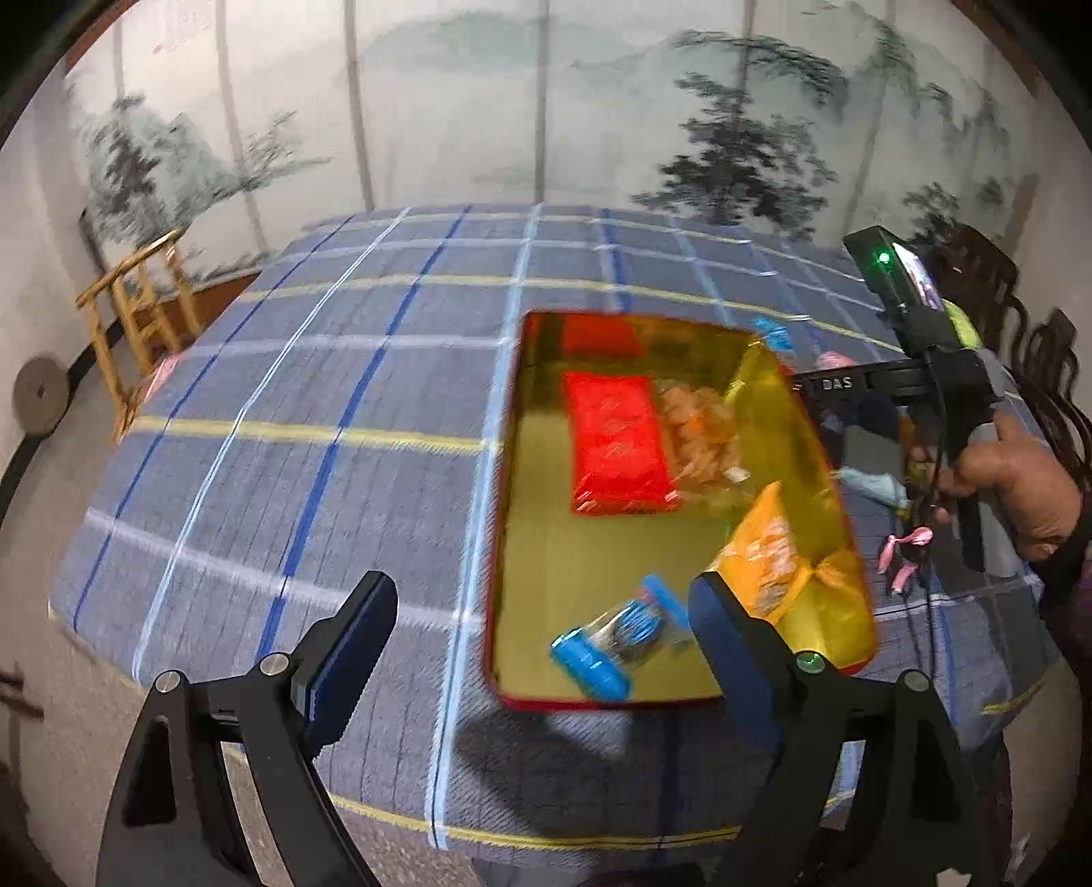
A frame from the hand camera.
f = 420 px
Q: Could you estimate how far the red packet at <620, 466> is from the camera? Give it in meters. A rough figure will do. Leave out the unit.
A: 0.23
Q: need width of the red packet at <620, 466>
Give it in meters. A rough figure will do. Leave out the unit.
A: 0.05
